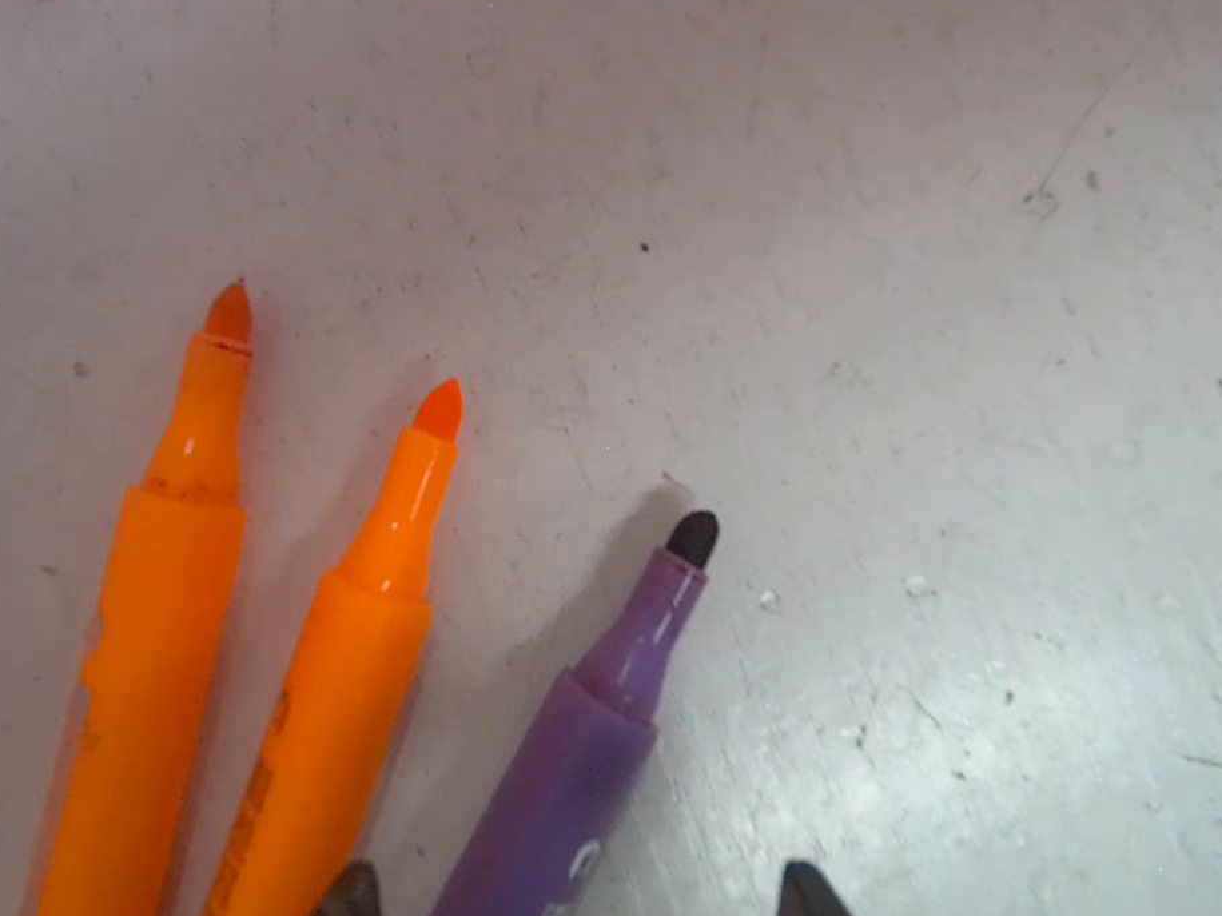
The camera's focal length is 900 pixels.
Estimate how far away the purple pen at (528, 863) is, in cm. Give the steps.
Actual span ~ 1.5 cm
Endpoints: (472, 834), (581, 892)
Span in pixels = sqrt((581 - 472)**2 + (892 - 834)**2) = 123 px
Depth = focal length * actual span / span in pixels = 900 * 1.5 / 123 = 11.0 cm
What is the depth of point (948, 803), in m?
0.12
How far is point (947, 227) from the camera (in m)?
0.13
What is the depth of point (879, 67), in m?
0.13
